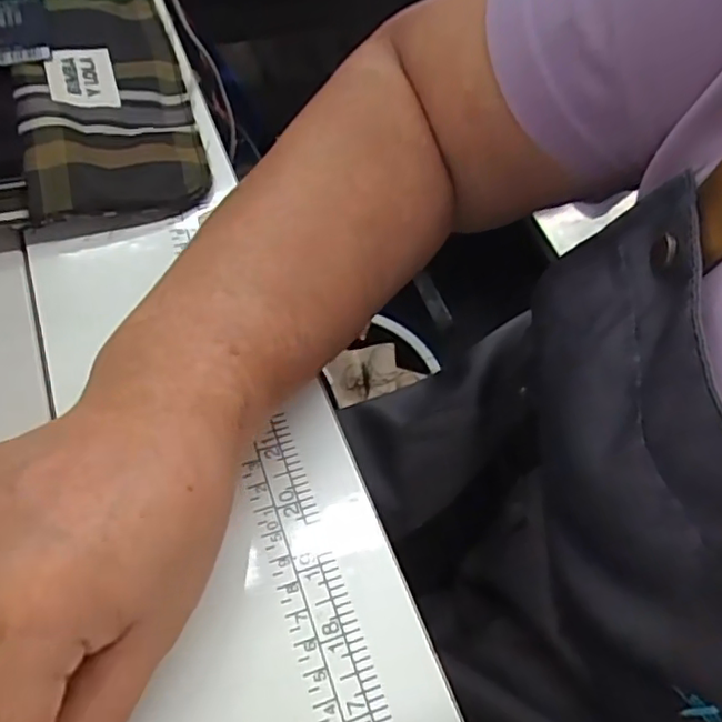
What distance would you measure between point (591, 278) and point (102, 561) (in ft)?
0.68

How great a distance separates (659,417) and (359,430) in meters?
0.29

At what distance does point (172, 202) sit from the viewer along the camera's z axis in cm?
32.3

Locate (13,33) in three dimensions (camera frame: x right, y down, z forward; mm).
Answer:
(-190, -179, 361)

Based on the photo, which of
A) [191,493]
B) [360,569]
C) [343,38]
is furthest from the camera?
[343,38]

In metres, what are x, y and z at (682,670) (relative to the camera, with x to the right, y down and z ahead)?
(0.104, 0.101, 0.223)

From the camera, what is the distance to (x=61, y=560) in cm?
16.2

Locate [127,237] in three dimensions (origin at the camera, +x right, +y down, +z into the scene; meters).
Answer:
(-0.112, -0.059, 0.318)

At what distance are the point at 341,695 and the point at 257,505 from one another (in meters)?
0.07

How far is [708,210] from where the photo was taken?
23.3cm

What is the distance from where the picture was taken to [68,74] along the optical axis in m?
0.35

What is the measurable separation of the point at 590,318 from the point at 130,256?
8.31 inches

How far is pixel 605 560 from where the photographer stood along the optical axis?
24.6 cm

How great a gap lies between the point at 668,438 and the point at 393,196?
0.14m

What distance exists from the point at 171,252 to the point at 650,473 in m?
0.23

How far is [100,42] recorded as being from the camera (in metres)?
0.38

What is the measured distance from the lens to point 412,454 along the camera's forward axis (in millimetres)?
456

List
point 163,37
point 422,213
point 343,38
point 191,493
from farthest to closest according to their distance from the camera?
point 343,38, point 163,37, point 422,213, point 191,493

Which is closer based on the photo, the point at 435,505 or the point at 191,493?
the point at 191,493

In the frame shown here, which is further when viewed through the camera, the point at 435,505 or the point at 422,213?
the point at 435,505

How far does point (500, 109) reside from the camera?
0.921 feet

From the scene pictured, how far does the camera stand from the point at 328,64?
1256 mm

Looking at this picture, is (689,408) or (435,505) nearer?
(689,408)
